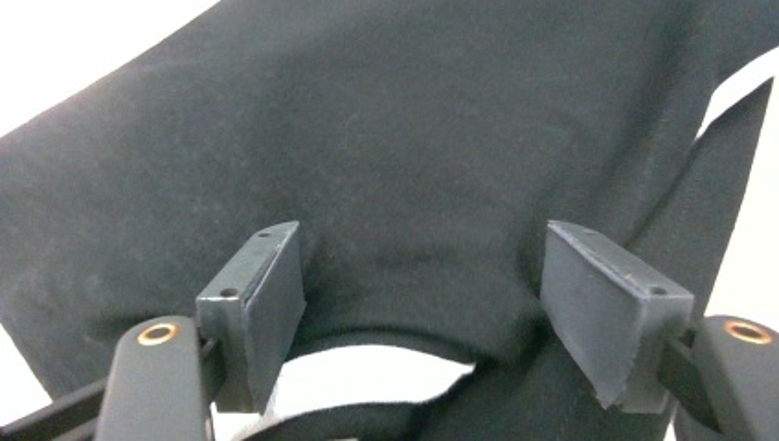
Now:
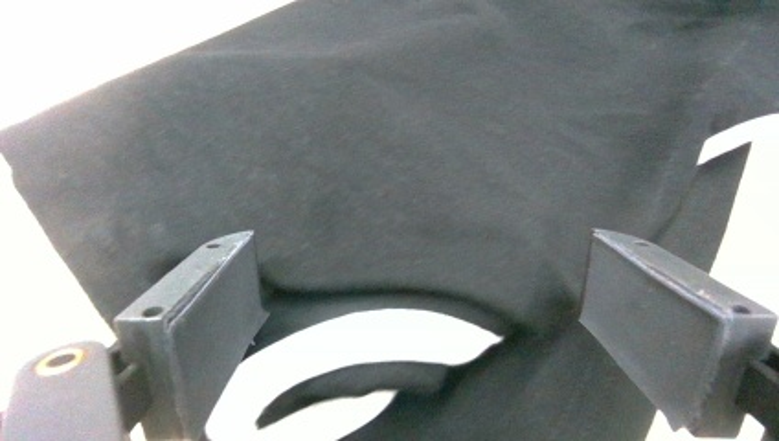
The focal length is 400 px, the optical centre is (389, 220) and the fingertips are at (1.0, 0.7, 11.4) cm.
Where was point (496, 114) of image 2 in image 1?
[466, 92]
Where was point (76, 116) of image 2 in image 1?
[9, 155]
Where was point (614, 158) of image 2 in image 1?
[601, 127]
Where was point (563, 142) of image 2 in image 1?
[543, 115]
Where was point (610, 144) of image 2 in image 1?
[597, 109]
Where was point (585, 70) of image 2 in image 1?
[567, 23]
